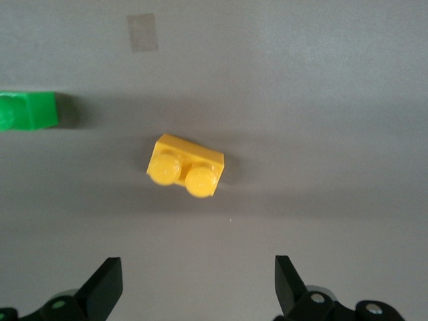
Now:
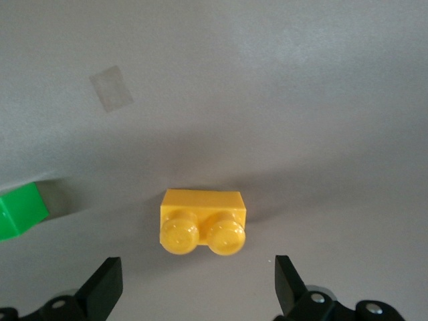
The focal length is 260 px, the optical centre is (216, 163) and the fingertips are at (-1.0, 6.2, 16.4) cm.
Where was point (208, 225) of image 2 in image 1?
[189, 169]
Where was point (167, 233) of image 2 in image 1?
[155, 164]
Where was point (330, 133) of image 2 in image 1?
[312, 128]
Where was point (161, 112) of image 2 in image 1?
[179, 66]
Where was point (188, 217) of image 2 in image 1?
[176, 157]
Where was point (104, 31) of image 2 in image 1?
out of view
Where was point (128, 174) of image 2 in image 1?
[135, 110]
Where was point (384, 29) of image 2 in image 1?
[384, 56]
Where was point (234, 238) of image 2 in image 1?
[207, 184]
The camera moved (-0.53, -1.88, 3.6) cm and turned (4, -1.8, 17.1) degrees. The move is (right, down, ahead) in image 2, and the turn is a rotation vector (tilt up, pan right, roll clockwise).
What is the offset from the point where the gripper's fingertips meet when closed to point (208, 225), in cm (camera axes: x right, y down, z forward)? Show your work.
In image 1: (189, 169)
Lens distortion: small
Without the rotation = (189, 169) rotated by (-4, 1.8, -17.1) degrees = (203, 193)
Shift in y = 193 - 225 = -32 px
Pixels from centre = 193 - 163 = 30 px
Depth = (focal length * move down - pixels from centre * move ahead) / shift = (260 * (-1.88) - 30 * 3.6) / (-32) = (-488.8 - 108) / (-32) = -596.8 / (-32) = 18.6 cm
Right of the camera = (x - centre x) * depth / focal length = (208 - 216) * 18.6 / 260 = -0.6 cm
Down from the camera = (y - centre y) * depth / focal length = (225 - 163) * 18.6 / 260 = 4.4 cm
From the fingertips = (right, down, depth) - fingertips = (-0.6, 4.4, 18.6) - (-1.0, 6.2, 16.4) = (0.4, -1.8, 2.2) cm
Between the fingers? no
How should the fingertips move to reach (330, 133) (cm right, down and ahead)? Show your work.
In image 1: (312, 128)
Lens distortion: small
Without the rotation = (312, 128) rotated by (-4, 1.8, -17.1) degrees = (308, 118)
Shift in x = 308 - 330 = -22 px
Pixels from centre = 308 - 216 = 92 px
Depth = (focal length * move right - pixels from centre * move ahead) / shift = (260 * (-0.53) - 92 * 3.6) / (-22) = (-137.8 - 331.2) / (-22) = -469 / (-22) = 21.3 cm
Right of the camera = (x - centre x) * depth / focal length = (330 - 216) * 21.3 / 260 = 9.3 cm
Down from the camera = (y - centre y) * depth / focal length = (133 - 163) * 21.3 / 260 = -2.5 cm
From the fingertips = (right, down, depth) - fingertips = (9.3, -2.5, 21.3) - (-1.0, 6.2, 16.4) = (10.3, -8.7, 4.9) cm
Between the fingers? no
